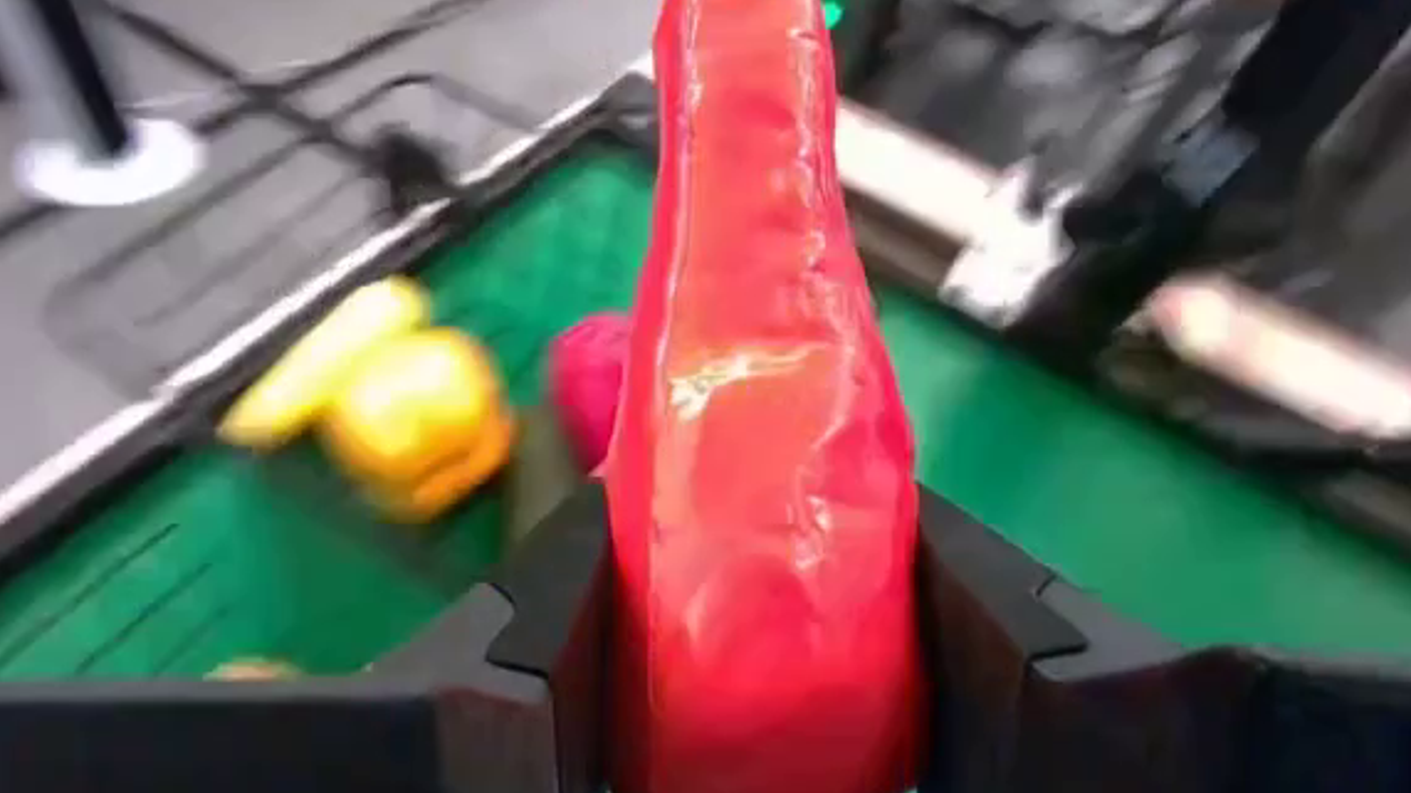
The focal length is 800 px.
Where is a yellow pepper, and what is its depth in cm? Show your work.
Pixel: (416, 421)
Endpoints: (365, 361), (484, 480)
Size in pixels = √((484 − 365)² + (480 − 361)²) = 168 px
Physical size ≈ 7.8 cm
Depth = focal length × physical size ÷ size in pixels = 800 × 7.8 ÷ 168 = 37.1 cm
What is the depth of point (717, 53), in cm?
11.8
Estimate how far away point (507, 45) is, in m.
2.242
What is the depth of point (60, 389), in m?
1.379
